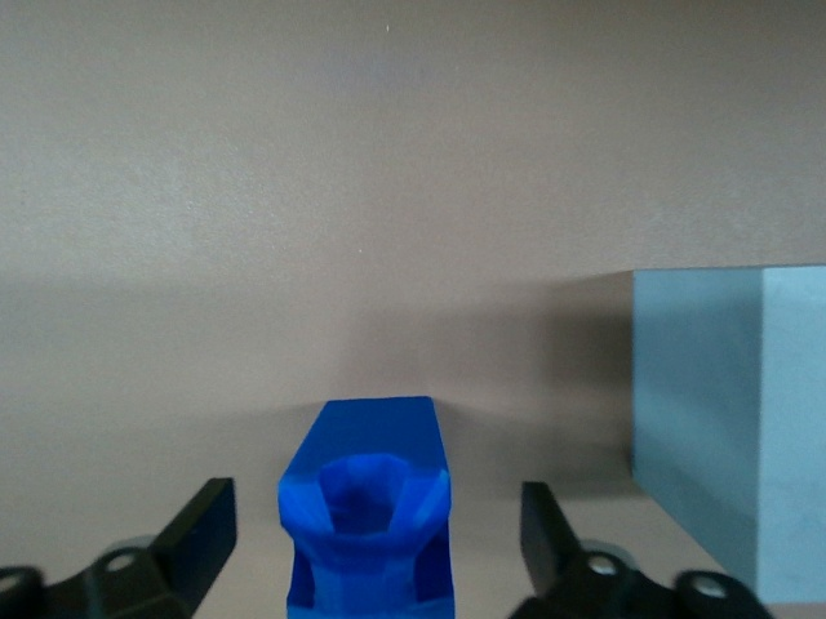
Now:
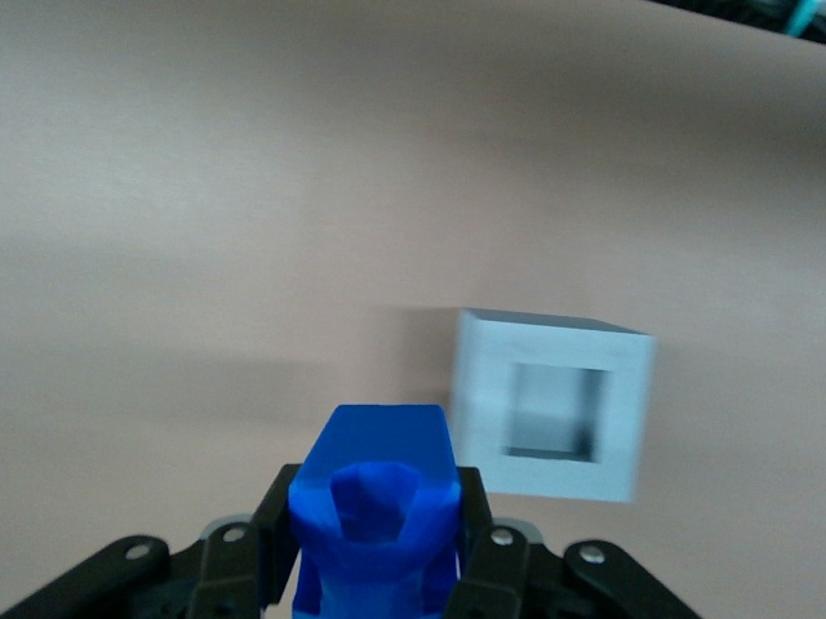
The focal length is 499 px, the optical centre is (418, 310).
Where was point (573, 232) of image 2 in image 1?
[799, 128]
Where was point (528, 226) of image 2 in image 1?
[725, 127]
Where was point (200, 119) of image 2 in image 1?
[189, 23]
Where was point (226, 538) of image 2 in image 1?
on the gripper
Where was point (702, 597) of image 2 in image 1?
out of view
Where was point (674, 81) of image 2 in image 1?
out of view
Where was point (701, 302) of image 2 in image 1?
out of view
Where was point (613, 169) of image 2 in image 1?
out of view
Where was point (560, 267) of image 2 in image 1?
[783, 187]
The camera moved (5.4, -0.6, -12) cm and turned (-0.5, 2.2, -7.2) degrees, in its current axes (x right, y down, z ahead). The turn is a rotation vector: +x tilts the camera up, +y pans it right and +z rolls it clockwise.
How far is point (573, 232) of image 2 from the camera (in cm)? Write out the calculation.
Match in image 1: (799, 128)
Lens distortion: small
Without the rotation = (799, 128) rotated by (0.5, -2.2, 7.2) degrees = (790, 175)
Parallax in x = 790 - 573 = 217 px
Pixels from centre = 790 - 418 = 372 px
Depth = (focal length × move right - pixels from centre × move ahead) / parallax = (499 × 5.4 - 372 × (-12)) / 217 = (2694.6 - (-4464)) / 217 = 7158.6 / 217 = 33.0 cm
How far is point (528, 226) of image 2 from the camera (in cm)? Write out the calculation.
Match in image 1: (725, 127)
Lens distortion: small
Without the rotation = (725, 127) rotated by (0.5, -2.2, 7.2) degrees = (720, 164)
Parallax in x = 720 - 528 = 192 px
Pixels from centre = 720 - 418 = 302 px
Depth = (focal length × move right - pixels from centre × move ahead) / parallax = (499 × 5.4 - 302 × (-12)) / 192 = (2694.6 - (-3624)) / 192 = 6318.6 / 192 = 32.9 cm
